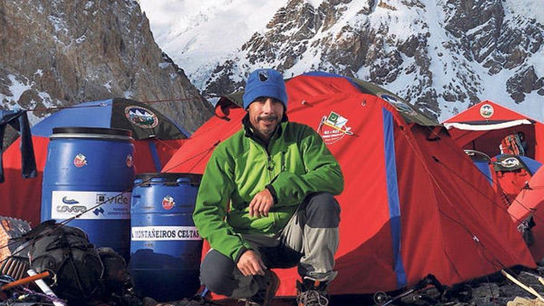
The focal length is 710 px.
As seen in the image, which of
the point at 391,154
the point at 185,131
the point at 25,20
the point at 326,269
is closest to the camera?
the point at 326,269

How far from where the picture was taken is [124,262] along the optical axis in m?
4.21

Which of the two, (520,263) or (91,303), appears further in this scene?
(520,263)

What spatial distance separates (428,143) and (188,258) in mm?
1859

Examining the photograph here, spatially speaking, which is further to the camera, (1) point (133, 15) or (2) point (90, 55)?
(1) point (133, 15)

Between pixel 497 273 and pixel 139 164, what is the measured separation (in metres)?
3.75

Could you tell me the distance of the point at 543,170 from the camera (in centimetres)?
736

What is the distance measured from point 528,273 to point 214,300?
2.25 metres

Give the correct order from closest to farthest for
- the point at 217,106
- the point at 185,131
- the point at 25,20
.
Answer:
1. the point at 217,106
2. the point at 185,131
3. the point at 25,20

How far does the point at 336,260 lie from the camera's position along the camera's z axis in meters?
4.17

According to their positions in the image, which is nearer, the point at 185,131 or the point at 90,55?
the point at 185,131

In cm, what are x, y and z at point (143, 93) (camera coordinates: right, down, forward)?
(-669, -313, 3691)

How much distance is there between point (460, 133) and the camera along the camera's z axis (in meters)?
15.4

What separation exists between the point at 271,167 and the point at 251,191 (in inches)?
5.6

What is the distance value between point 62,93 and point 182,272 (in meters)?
26.9

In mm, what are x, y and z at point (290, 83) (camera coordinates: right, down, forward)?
(138, -527, 5340)

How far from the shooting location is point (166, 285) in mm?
4336

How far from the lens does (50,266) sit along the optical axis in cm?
374

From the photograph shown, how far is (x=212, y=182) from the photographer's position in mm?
3166

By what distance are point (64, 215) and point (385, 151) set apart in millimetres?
2105

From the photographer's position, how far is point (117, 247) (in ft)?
15.5

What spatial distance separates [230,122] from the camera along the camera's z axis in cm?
542

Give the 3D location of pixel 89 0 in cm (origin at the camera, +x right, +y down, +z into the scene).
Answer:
(-915, -765, 3544)
